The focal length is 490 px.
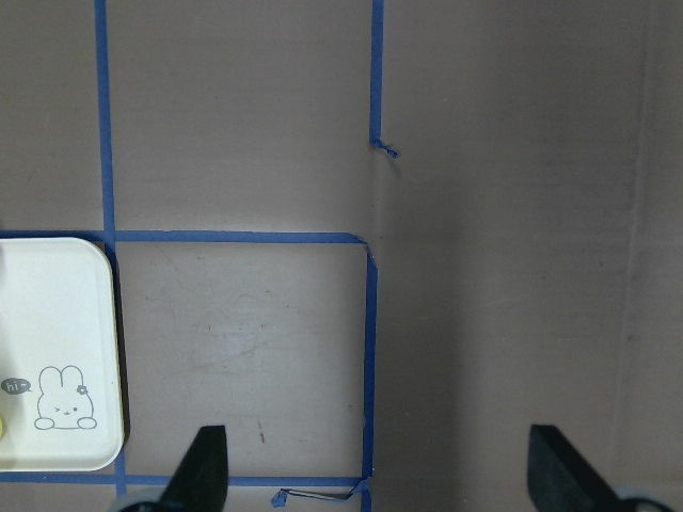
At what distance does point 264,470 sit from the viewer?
1.586ft

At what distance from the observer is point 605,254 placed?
1.503 ft

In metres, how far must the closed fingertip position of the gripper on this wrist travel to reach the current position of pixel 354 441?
0.34

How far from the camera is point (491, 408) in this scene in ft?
1.56

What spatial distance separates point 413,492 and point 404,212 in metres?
0.28

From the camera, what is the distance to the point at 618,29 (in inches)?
17.00

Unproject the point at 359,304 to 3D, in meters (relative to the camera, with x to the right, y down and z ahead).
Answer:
(0.014, 0.044, 0.463)

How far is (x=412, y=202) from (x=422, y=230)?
0.091ft

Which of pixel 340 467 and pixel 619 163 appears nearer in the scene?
pixel 619 163

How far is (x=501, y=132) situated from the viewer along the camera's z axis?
44.3 centimetres

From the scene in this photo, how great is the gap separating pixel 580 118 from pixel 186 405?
0.45 meters

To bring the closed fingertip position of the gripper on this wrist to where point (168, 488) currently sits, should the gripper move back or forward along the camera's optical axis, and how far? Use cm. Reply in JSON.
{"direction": "back", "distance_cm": 4.8}

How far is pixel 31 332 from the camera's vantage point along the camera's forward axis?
463 mm

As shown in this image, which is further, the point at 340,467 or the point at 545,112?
the point at 340,467

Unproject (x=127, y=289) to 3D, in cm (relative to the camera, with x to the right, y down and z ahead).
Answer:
(-20.1, 2.9, 46.0)

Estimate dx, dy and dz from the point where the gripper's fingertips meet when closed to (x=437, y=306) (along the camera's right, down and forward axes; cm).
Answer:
(7.4, -1.2, 30.3)

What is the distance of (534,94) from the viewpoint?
43.8 centimetres

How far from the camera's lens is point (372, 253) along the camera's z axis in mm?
457

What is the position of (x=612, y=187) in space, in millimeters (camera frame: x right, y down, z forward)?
(244, -65, 450)

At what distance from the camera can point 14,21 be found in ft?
1.40

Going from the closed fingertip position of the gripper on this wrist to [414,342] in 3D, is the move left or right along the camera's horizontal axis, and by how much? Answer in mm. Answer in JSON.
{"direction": "right", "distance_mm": 54}

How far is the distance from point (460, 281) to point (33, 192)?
1.306 ft

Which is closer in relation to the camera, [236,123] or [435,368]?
[236,123]

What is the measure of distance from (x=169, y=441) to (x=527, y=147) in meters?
0.43

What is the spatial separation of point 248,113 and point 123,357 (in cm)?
25.7
